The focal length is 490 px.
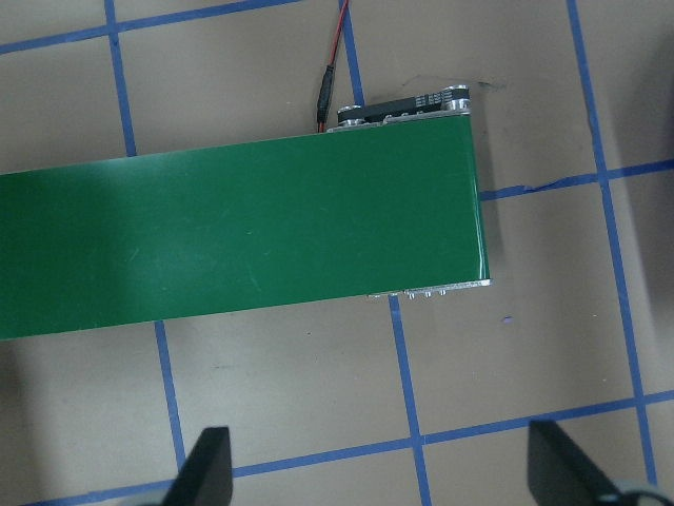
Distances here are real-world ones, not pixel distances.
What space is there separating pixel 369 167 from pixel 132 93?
0.875 feet

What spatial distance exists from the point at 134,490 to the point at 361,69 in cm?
49.8

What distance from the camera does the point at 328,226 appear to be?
0.436 meters

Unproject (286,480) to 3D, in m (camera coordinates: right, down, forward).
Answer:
(-0.058, 0.239, 0.504)

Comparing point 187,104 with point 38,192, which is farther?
point 187,104

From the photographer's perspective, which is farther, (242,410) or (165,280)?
(242,410)

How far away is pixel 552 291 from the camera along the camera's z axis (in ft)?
1.656

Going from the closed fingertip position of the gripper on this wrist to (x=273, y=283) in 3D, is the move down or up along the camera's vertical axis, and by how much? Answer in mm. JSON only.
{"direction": "up", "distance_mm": 30}

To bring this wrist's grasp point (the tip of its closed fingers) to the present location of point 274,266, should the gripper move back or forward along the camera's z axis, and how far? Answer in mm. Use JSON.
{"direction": "forward", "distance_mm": 276}

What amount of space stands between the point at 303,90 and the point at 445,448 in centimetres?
40.0

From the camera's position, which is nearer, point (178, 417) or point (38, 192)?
point (38, 192)

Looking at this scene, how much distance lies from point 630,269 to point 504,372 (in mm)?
169

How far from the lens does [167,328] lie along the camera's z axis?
19.81 inches

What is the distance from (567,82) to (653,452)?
39.7 centimetres

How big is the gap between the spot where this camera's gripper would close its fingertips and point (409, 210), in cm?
29.7

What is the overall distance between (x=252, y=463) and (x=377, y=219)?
286 millimetres

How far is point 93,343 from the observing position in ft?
1.650

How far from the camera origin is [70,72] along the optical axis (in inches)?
19.84

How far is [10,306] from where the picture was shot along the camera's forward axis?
0.434 meters

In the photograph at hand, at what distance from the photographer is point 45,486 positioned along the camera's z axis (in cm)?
50.3

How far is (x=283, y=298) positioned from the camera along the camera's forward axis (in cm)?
43.6

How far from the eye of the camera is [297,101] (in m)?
0.504

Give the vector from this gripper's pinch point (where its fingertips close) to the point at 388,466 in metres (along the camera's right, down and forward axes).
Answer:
(0.036, 0.164, 0.345)

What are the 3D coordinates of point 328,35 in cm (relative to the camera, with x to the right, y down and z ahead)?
(-1.6, -22.3, 50.5)

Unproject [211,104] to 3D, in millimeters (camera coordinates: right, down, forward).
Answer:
(-137, -150, 504)
